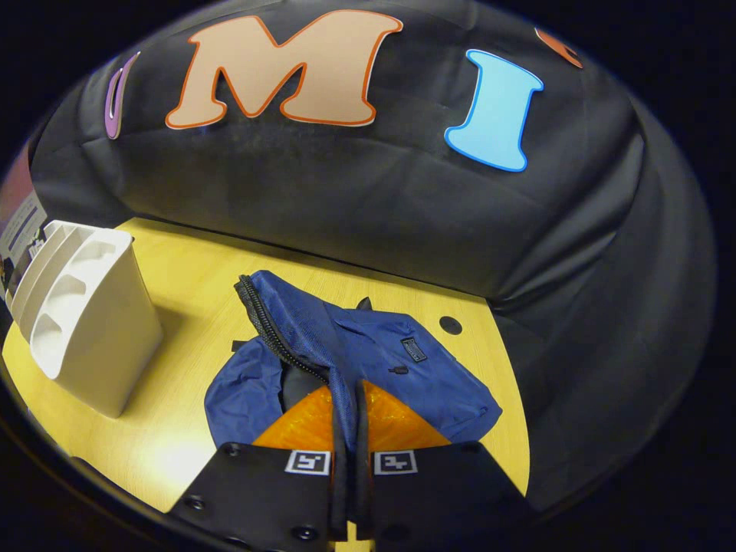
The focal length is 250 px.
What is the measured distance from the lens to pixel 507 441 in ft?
0.890

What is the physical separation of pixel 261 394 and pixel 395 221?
39.2 centimetres

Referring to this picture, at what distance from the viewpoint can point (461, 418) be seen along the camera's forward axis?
0.888 ft

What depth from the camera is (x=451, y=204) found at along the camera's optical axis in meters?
0.417

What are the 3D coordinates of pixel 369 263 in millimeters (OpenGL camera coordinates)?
(5, 32, -541)

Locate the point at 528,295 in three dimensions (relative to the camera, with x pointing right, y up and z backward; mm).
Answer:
(428, -54, -553)

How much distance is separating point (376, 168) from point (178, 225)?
0.604 meters

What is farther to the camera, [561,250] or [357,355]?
[561,250]

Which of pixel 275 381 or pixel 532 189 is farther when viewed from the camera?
pixel 532 189

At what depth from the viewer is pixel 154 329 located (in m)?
0.260

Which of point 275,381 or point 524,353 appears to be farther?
point 524,353

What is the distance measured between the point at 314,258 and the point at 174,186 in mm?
413

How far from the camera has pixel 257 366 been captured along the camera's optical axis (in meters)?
0.256

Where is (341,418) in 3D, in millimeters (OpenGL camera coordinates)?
(-11, -72, -92)

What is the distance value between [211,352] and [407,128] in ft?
1.657

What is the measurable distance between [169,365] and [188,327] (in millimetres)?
88

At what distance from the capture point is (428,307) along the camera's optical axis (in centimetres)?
54.1

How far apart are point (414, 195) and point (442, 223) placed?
84 millimetres

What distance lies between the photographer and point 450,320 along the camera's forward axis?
517 millimetres

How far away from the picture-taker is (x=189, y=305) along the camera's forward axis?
36.1 cm

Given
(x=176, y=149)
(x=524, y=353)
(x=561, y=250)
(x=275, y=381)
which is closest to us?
(x=275, y=381)

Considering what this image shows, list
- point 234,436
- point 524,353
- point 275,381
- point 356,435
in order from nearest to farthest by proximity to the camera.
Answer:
point 356,435 → point 234,436 → point 275,381 → point 524,353

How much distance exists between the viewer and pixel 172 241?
49.9cm
